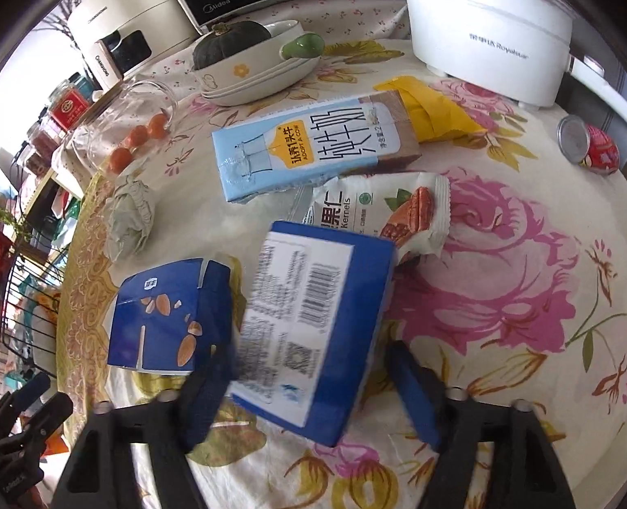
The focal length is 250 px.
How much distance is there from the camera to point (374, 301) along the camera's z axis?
0.09m

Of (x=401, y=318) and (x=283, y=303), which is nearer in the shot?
(x=283, y=303)

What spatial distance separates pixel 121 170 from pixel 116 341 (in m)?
0.29

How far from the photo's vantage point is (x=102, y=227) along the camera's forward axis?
0.779 feet

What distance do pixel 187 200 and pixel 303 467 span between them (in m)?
0.22

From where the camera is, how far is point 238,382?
9.9cm

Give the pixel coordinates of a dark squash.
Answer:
(231, 43)

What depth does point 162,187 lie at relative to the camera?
229 mm

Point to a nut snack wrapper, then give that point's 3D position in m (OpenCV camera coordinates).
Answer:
[376, 213], at (0.034, -0.023, 0.134)

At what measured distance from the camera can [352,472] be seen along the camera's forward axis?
0.09 metres

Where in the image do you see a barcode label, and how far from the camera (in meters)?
[311,327], 0.094 meters

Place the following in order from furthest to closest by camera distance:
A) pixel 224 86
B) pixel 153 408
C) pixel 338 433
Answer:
pixel 224 86, pixel 338 433, pixel 153 408

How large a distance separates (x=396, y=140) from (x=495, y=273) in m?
0.09

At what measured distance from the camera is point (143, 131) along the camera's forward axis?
11.86 inches

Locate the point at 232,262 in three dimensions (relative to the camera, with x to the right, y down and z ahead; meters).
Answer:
(-0.054, 0.005, 0.161)

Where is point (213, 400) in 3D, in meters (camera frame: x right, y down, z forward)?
(-0.038, 0.054, 0.077)

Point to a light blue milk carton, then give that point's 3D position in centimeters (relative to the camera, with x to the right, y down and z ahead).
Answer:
[311,144], at (-0.1, -6.1, 13.0)

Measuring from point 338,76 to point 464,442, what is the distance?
1.126ft

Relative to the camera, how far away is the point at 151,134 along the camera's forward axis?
28.3 centimetres

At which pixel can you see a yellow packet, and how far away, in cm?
(429, 109), 16.2 cm

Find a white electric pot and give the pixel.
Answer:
[490, 38]

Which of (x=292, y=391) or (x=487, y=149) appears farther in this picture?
(x=487, y=149)

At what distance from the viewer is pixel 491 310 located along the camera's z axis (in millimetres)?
106
